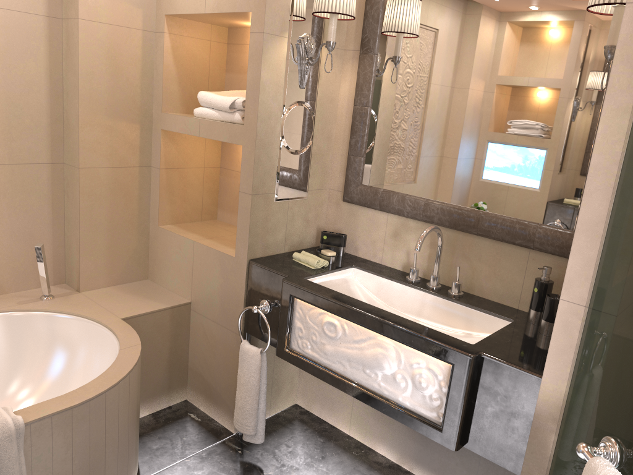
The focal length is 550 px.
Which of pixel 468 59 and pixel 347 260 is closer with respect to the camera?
pixel 468 59

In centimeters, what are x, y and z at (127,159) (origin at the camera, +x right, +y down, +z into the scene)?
(-91, -38, 266)

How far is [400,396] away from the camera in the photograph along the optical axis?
1.86 metres

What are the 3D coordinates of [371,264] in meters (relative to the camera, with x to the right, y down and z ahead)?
(0.25, 0.12, 2.47)

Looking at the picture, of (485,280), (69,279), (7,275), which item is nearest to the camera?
(485,280)

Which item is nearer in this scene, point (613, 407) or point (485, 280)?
point (485, 280)

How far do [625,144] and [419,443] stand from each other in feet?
5.45

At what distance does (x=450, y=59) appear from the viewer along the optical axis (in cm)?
214

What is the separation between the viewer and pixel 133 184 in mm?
2712

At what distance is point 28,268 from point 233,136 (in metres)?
1.18

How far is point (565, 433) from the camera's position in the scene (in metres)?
2.55

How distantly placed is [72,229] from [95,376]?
0.73 metres

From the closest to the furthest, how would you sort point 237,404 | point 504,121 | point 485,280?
point 504,121 < point 485,280 < point 237,404

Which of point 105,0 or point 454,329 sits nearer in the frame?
point 454,329

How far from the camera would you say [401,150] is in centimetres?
233

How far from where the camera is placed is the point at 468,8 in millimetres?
2062

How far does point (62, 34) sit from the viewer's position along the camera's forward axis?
2442 millimetres

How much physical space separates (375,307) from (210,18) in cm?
153

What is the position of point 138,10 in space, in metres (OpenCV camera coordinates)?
(-0.82, -1.04, 2.52)

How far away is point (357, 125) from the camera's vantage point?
2.44 metres

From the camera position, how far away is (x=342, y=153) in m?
2.57

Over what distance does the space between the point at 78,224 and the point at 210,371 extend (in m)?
0.93

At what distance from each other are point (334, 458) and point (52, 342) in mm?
1350
